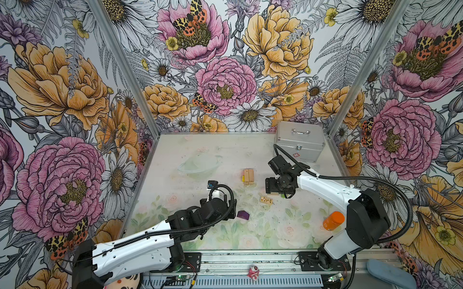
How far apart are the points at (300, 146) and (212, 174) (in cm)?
51.3
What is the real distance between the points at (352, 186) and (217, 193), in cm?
42.7
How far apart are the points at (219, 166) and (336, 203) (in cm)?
69.2
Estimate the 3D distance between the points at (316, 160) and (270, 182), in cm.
41.5
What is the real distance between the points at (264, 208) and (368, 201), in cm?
49.6
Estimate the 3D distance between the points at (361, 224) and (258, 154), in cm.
72.2
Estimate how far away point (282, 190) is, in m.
0.768
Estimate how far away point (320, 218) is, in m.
0.880
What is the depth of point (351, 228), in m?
0.470
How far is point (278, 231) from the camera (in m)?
0.839
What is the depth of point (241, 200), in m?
0.935
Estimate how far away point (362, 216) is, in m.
0.438
